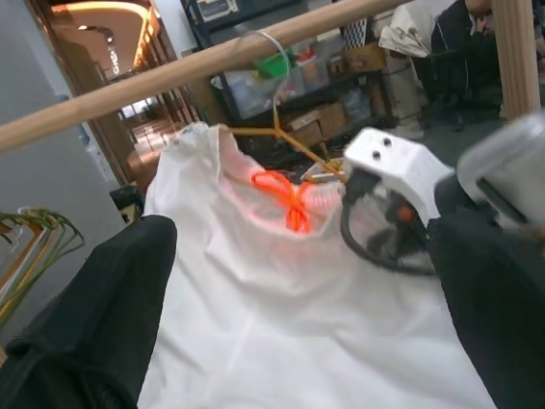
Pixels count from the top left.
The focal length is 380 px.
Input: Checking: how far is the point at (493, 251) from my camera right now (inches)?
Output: The point at (493, 251) lies at roughly 3.0 in from the camera.
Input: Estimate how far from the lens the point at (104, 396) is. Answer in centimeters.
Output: Seen from the camera, the point at (104, 396) lies at a depth of 6.6 cm.
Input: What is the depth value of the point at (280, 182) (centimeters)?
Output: The range from the camera to the point at (280, 182) is 37.6 cm.
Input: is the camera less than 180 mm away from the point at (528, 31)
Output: no
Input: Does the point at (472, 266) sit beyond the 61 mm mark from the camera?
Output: yes
